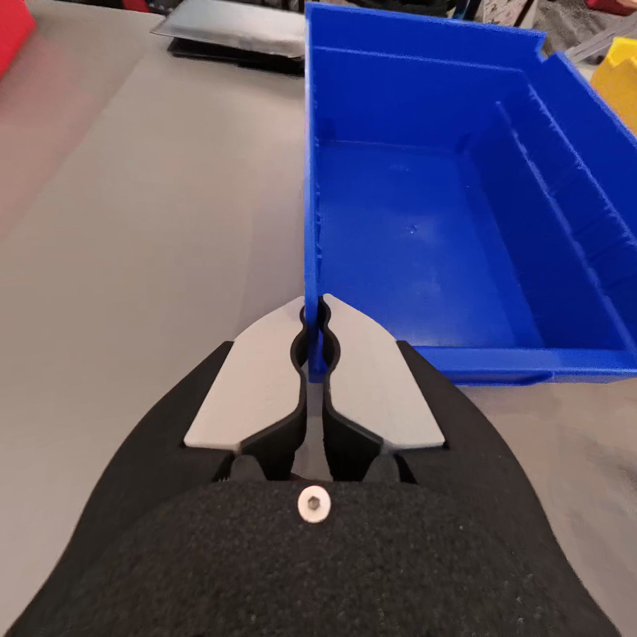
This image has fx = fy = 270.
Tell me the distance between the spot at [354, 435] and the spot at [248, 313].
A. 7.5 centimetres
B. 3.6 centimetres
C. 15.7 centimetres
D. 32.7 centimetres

C.

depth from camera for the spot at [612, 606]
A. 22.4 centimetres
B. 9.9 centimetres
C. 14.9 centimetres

C.

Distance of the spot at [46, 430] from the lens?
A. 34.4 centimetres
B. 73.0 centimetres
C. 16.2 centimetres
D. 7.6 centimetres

C.

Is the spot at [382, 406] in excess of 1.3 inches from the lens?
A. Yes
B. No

A.

